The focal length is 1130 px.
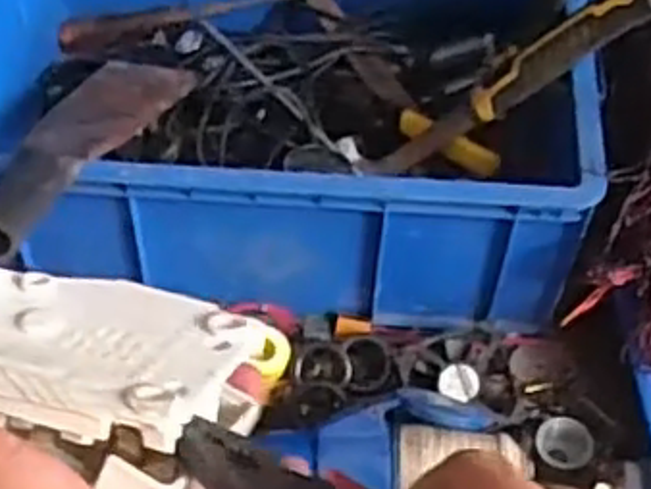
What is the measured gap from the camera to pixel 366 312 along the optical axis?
91.1 cm

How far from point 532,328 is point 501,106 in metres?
0.18

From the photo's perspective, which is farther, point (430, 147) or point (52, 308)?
point (430, 147)

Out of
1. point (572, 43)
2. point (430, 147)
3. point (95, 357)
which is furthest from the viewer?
point (430, 147)

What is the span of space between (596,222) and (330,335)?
22.9 cm

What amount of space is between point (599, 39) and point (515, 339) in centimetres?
24.0

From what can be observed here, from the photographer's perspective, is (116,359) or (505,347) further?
(505,347)

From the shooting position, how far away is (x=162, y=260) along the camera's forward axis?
90.2cm

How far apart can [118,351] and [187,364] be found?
0.061ft

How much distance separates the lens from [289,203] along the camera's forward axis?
80.2 centimetres

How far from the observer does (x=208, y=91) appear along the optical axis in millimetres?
958

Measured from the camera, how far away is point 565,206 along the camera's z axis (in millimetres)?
797

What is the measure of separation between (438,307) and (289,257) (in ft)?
0.42

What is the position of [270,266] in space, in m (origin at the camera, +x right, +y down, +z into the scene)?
(-0.045, 0.018, 0.910)

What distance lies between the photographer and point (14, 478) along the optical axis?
9.61 inches

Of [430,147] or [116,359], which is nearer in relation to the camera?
[116,359]

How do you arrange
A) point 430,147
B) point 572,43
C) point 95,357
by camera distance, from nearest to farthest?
point 95,357
point 572,43
point 430,147

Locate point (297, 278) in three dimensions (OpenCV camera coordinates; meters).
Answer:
(-0.023, 0.028, 0.911)

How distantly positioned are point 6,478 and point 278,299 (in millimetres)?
676

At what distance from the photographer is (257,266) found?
0.91 metres

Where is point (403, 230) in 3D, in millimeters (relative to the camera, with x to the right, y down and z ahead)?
(56, -10, 828)

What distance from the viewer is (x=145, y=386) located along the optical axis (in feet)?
0.90

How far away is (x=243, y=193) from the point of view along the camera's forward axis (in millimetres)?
803
